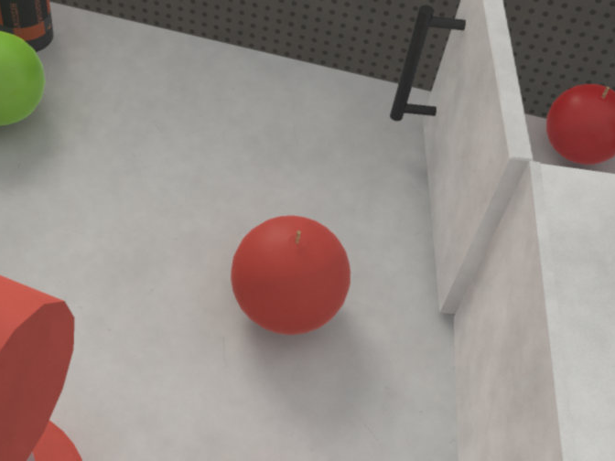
**Question:** What depth does the camera see pixel (458, 34) at?
**Answer:** 25.7 in

**Question:** What depth does the camera see pixel (571, 407) at?
**Answer:** 16.0 in

**Question:** Compute the depth of pixel (482, 126) in camera coordinates.
**Answer:** 22.2 in

**Question:** Given pixel (614, 127) and pixel (463, 326), return the one closer to the camera.
**Answer:** pixel (463, 326)

**Question:** How far from pixel (571, 407) is pixel (309, 354)?
**Answer:** 8.9 in

**Question:** If I'm looking through this camera, how far away is pixel (51, 206)?
**Answer:** 25.6 in

**Question:** Less than 40 in from the camera: is that where pixel (309, 354) is? Reply YES or NO.
**Answer:** YES

